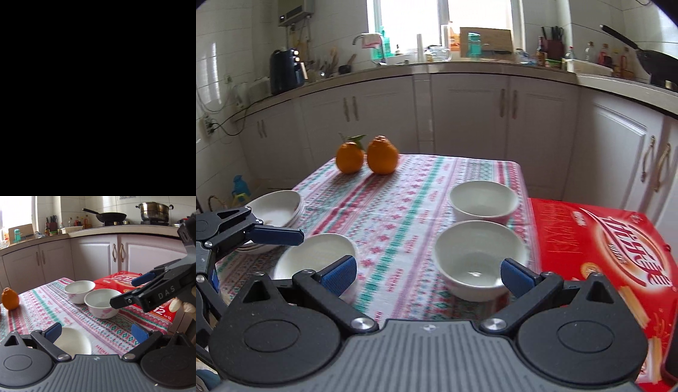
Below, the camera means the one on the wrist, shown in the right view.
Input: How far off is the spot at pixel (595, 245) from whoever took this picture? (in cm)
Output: 30.4 centimeters
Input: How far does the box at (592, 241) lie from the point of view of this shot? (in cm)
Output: 31.4 centimeters
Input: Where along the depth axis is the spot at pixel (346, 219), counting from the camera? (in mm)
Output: 392 millimeters
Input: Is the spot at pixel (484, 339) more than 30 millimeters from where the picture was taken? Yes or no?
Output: Yes
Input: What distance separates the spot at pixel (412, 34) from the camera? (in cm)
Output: 128.6 centimeters
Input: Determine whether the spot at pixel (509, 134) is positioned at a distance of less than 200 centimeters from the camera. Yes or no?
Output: Yes
